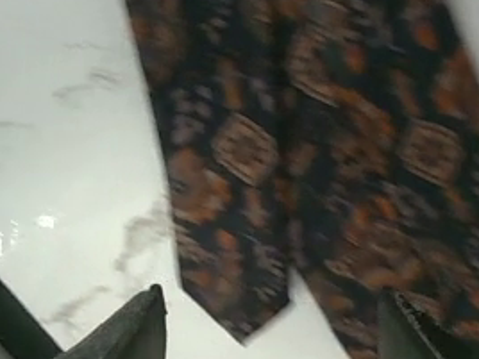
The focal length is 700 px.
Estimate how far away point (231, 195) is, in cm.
19.1
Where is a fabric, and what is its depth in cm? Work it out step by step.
Location: (336, 149)
Edge pixels: (164, 155), (455, 30)
Size in the image = √((455 - 164)² + (155 - 30)²) = 317 px
Physical size ≈ 8.0 cm
Distance = focal length · physical size / size in the image = 700 · 8.0 / 317 = 17.7 cm
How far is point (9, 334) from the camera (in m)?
0.25
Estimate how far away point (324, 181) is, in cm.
18.9
